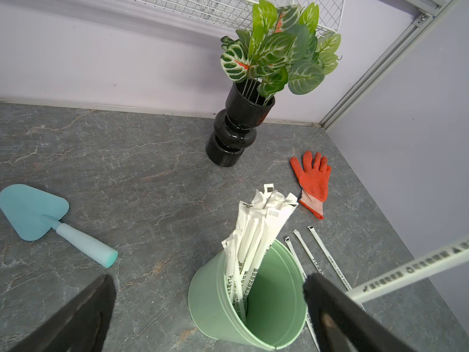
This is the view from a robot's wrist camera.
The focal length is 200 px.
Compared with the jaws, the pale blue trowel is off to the left.
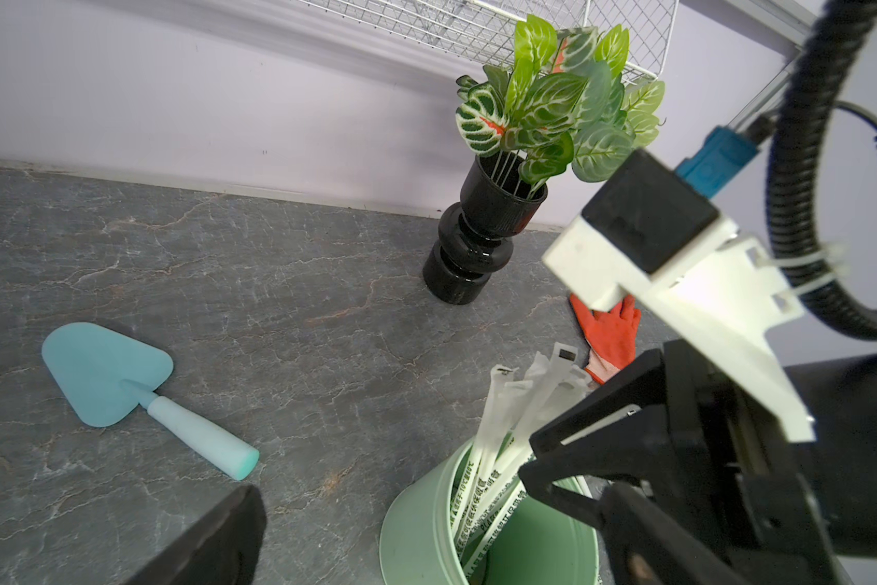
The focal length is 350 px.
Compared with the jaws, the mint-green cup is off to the right.
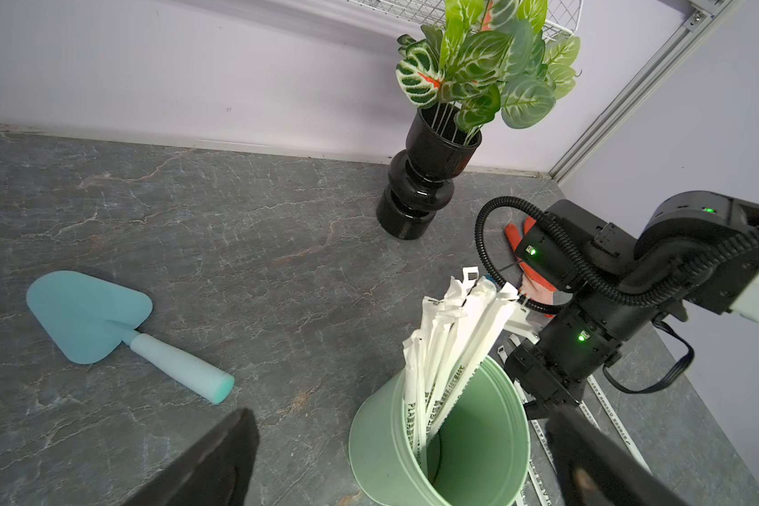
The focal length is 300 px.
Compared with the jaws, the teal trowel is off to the left.
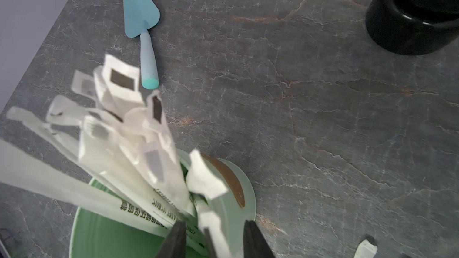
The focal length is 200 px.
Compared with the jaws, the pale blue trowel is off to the left.
